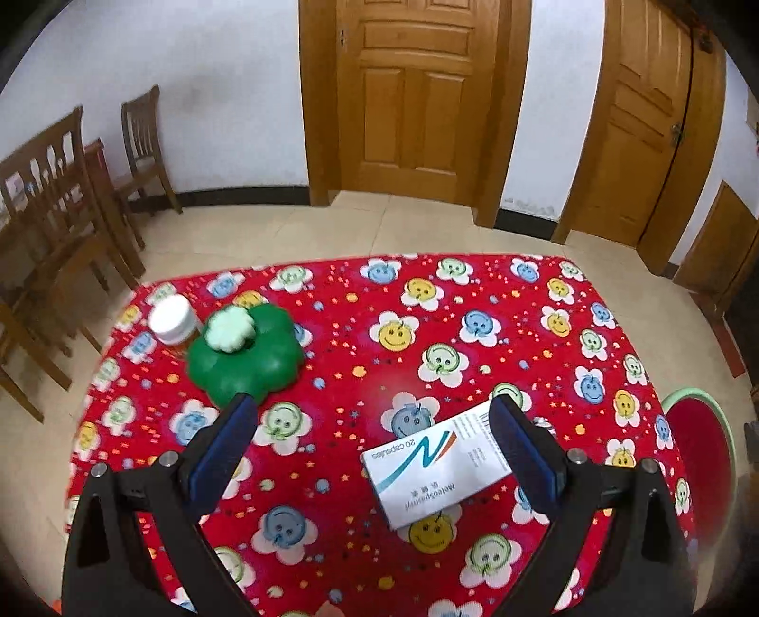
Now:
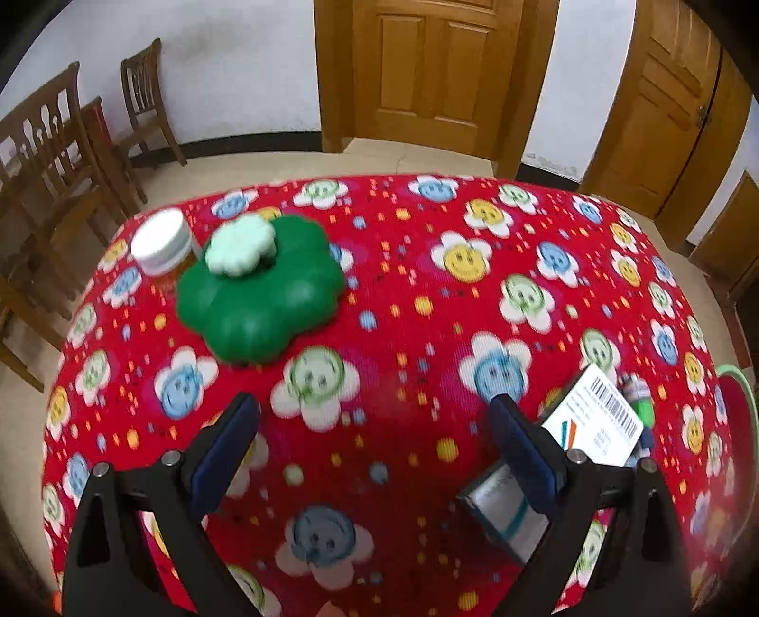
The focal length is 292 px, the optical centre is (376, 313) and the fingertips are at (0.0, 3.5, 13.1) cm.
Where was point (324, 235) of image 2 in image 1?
[290, 320]
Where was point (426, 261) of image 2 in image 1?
[365, 337]
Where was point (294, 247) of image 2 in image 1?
[268, 330]
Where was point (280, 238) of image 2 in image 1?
[258, 324]
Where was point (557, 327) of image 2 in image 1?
[468, 383]
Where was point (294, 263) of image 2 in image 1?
[268, 343]
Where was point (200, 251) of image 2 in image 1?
[202, 328]
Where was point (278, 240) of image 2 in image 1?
[256, 326]
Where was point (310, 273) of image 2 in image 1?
[278, 350]
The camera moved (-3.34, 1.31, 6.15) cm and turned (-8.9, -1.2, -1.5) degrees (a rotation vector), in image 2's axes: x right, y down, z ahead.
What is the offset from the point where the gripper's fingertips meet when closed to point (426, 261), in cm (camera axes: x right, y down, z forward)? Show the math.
In image 1: (365, 337)
Lens distortion: small
Corrected for the turn = (365, 337) rotated by (8.9, 1.2, 1.5) degrees = (371, 291)
Parallax in x = 371 - 426 = -55 px
Pixels from centre = 371 - 376 = -5 px
Depth = (focal length × move right - pixels from centre × move ahead) / parallax = (292 × (-3.34) - (-5) × 6.15) / (-55) = (-975.28 - (-30.75)) / (-55) = -944.53 / (-55) = 17.2 cm
Right of the camera = (x - centre x) × depth / focal length = (426 - 376) × 17.2 / 292 = 2.9 cm
Down from the camera = (y - centre y) × depth / focal length = (261 - 313) × 17.2 / 292 = -3.1 cm
From the fingertips = (right, down, depth) - fingertips = (2.9, -3.1, 17.2) - (0.0, 3.5, 13.1) = (2.9, -6.6, 4.1) cm
Between the fingers? no
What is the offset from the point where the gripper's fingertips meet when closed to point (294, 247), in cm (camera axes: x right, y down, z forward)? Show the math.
In image 1: (268, 330)
Lens distortion: too large to triangulate
Depth by eye ≈ 14.3 cm
Right of the camera ≈ -4.2 cm
Down from the camera ≈ -3.4 cm
From the fingertips = (right, down, depth) - fingertips = (-4.2, -3.4, 14.3) - (0.0, 3.5, 13.1) = (-4.2, -6.9, 1.2) cm
Between the fingers? no
